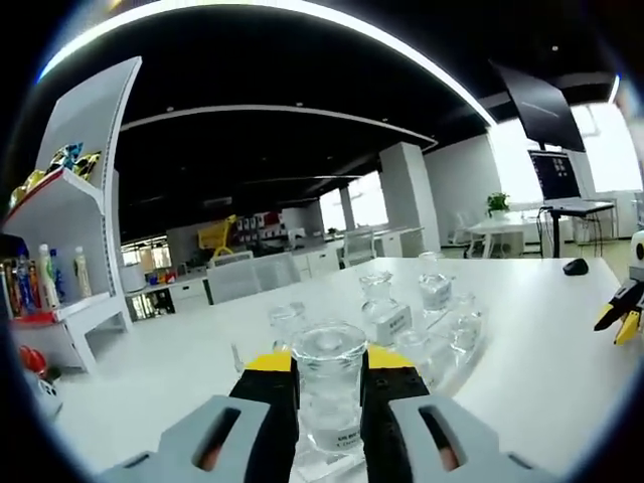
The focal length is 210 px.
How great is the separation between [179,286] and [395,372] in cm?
229.8

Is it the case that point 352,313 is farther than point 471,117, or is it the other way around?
point 471,117

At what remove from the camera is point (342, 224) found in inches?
216.27

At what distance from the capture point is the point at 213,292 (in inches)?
32.72

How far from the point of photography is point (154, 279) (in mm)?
1875

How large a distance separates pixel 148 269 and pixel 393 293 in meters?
5.108

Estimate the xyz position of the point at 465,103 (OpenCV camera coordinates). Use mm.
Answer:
(2099, -2169, 2206)

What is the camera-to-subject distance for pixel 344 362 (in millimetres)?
87

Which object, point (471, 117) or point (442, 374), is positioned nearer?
point (442, 374)

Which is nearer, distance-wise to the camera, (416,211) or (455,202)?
(416,211)

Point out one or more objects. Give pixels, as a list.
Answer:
- clear glass reagent bottle (329, 403)
- white table (543, 352)
- stand (555, 233)
- clear reagent rack (428, 337)

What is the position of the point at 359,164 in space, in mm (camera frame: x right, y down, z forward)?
(793, -2037, 5115)

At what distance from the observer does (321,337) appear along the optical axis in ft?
0.343

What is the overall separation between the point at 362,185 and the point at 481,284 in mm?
5285

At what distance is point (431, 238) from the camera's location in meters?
3.864

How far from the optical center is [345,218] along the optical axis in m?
5.618

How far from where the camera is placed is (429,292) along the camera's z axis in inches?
10.79

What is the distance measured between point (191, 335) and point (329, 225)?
5002mm
